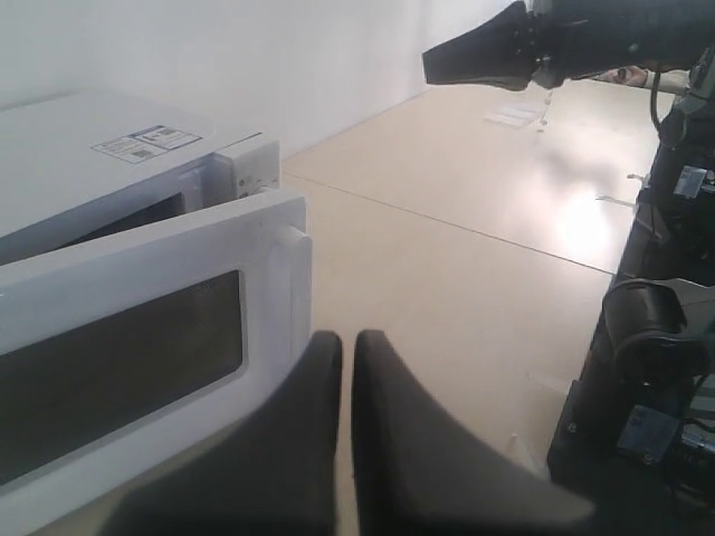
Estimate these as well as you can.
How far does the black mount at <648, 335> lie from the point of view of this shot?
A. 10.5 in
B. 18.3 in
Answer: B
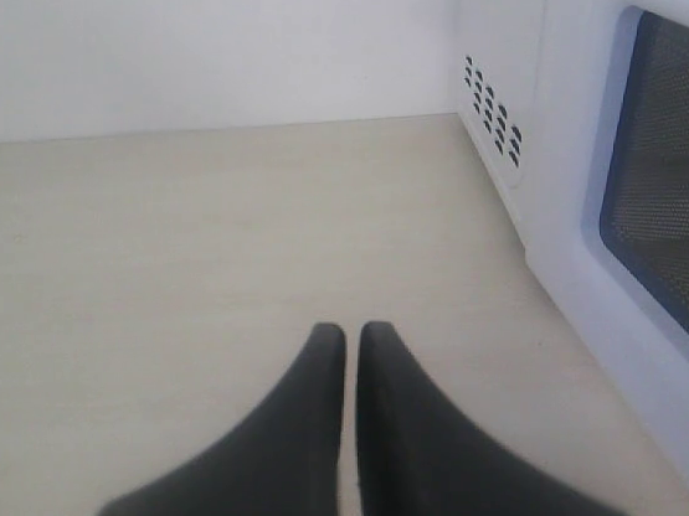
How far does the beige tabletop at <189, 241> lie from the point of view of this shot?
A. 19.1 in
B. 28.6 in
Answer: A
